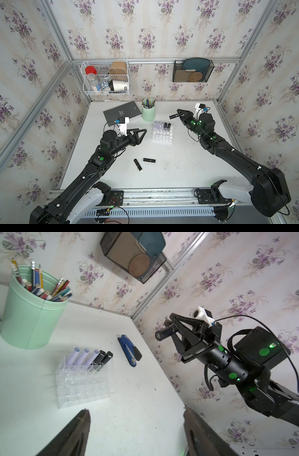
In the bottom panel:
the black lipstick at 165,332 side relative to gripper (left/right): Right
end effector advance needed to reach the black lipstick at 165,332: 0.195 m
